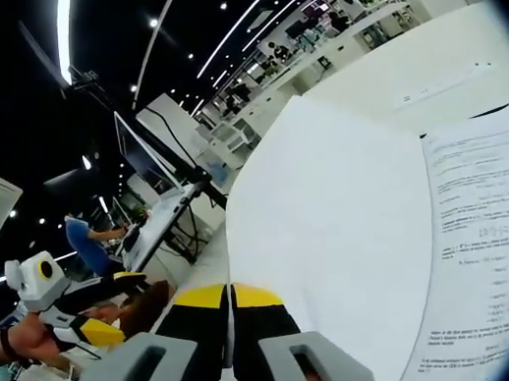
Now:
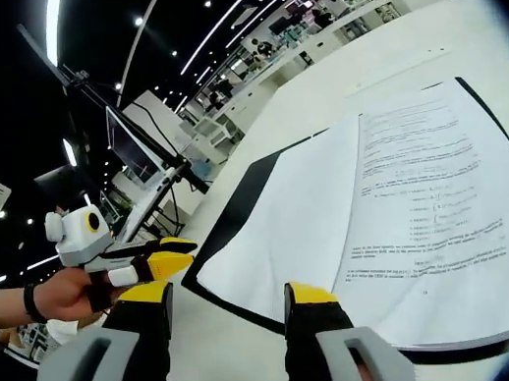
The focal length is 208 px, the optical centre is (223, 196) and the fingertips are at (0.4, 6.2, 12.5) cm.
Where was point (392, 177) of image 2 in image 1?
[476, 237]
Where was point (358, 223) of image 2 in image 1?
[436, 296]
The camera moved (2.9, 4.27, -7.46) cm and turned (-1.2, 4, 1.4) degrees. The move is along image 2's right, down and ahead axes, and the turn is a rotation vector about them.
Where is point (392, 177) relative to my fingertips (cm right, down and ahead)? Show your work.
Match in image 1: (476, 237)
Lens distortion: too large to triangulate
Depth by eye ≈ 14.8 cm
Right of the camera ≈ 15.9 cm
Down from the camera ≈ -1.8 cm
Offset = (right, down, depth) − fingertips = (15.9, -1.8, 14.8) − (0.4, 6.2, 12.5) = (15.5, -8.0, 2.3) cm
Would the fingertips close on that exact spot? no
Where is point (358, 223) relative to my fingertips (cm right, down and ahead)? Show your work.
Match in image 1: (436, 296)
Lens distortion: too large to triangulate
Depth by eye ≈ 15.6 cm
Right of the camera ≈ 11.9 cm
Down from the camera ≈ 2.4 cm
Offset = (right, down, depth) − fingertips = (11.9, 2.4, 15.6) − (0.4, 6.2, 12.5) = (11.5, -3.8, 3.1) cm
Would the fingertips close on that exact spot? no
